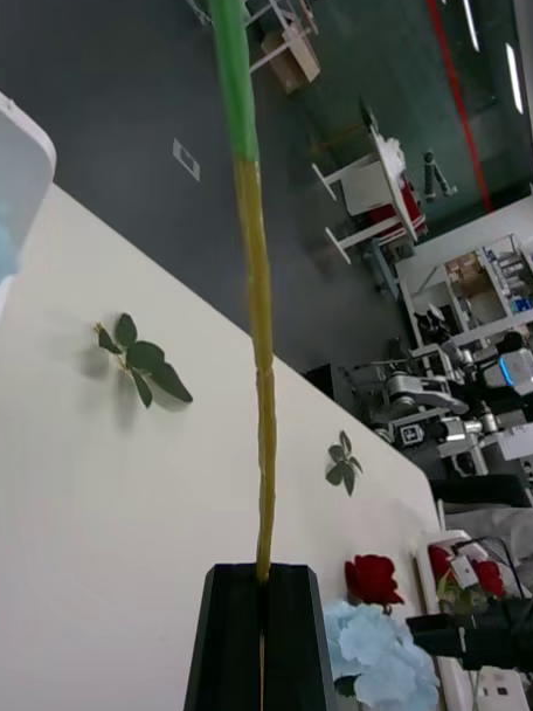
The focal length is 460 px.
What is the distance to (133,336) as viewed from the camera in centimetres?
46.1

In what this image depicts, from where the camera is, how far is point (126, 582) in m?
0.36

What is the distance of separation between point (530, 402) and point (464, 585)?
1987mm

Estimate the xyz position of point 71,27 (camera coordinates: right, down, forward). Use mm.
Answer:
(-867, -1465, 1996)

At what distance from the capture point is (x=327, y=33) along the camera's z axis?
4752 millimetres

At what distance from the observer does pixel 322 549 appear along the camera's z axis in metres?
0.66

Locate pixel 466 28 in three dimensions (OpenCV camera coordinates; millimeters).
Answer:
(2174, -3552, 4871)

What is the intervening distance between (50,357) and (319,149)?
602.3cm

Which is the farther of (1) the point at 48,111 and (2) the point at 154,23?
(2) the point at 154,23

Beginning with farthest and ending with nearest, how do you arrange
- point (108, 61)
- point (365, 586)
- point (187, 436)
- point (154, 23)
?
point (154, 23) > point (108, 61) > point (365, 586) > point (187, 436)

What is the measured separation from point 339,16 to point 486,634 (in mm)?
5631

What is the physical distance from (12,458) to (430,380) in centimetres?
248.0

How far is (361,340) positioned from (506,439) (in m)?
1.69

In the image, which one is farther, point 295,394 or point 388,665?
point 295,394

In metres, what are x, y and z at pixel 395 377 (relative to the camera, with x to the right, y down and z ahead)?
(0.706, 0.118, 2.514)

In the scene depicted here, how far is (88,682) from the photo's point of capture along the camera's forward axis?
1.007 ft

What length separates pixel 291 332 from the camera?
2982mm

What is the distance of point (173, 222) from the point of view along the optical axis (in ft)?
7.15

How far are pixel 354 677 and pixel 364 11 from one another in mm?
5774

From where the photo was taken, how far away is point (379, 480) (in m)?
1.00

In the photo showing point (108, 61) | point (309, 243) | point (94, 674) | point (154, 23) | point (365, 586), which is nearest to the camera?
point (94, 674)

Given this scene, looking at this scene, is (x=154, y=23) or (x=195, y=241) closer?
(x=195, y=241)

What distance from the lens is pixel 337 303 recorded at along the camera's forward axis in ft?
13.77
